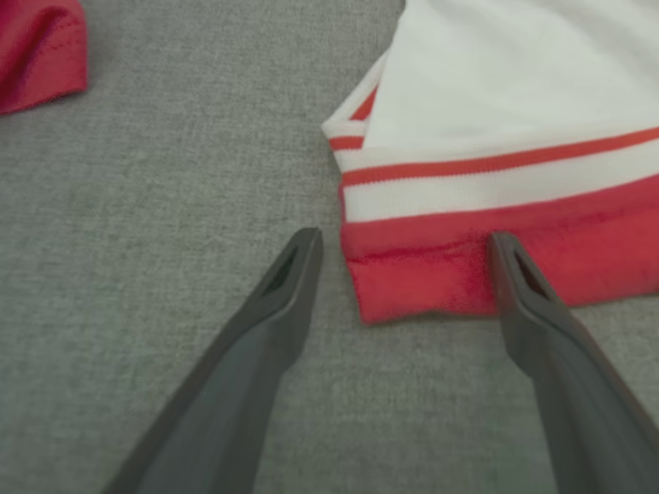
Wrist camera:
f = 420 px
Input: The garment at (x=615, y=217) is how far from the camera? (Unit: centimeters) A rough figure will do. Just the number.
Output: 10
Input: Give me the range from the camera to point (x=555, y=149). (Unit: centimeters) A rough figure will do. Just the number.
Output: 10
Input: Has point (x=439, y=175) got more than 24 cm of space between it and the camera? Yes or no?
Output: No
Input: checking depth order, point (x=35, y=84) or point (x=492, y=403) nearer the camera?
Output: point (x=492, y=403)
Input: How much farther from the camera is point (x=17, y=97) than point (x=376, y=435)? (Unit: centimeters) A rough figure will do. Just the number.
Output: 4
Input: If I drew a straight line from point (x=17, y=97) to the garment at (x=615, y=217), how long would it be? (Unit: centimeters) A rough figure will do. Just the number.
Output: 17
Input: What is the true 3D distance from point (x=611, y=79) to point (x=376, y=435)? (Unit: centimeters) A rough figure will do. Just the number.
Output: 12
